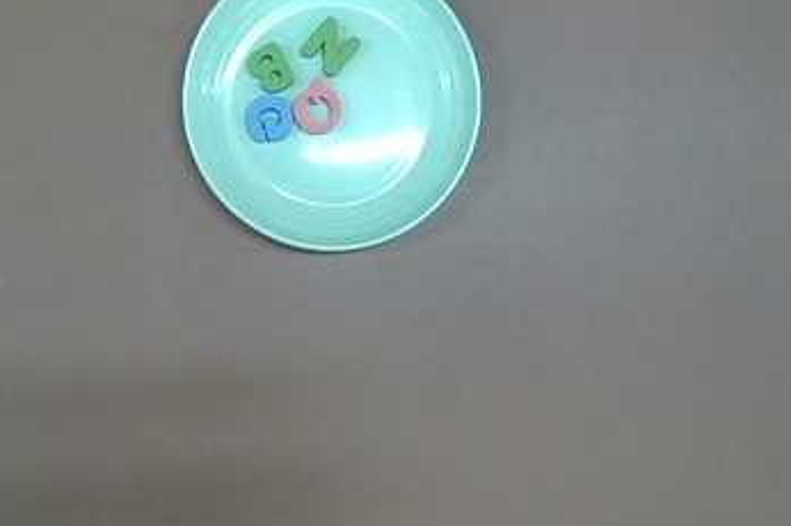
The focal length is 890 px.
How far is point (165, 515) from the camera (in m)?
0.623
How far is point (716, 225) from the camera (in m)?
0.618
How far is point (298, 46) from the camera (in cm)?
60.0
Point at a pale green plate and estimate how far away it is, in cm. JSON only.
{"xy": [348, 188], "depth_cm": 60.5}
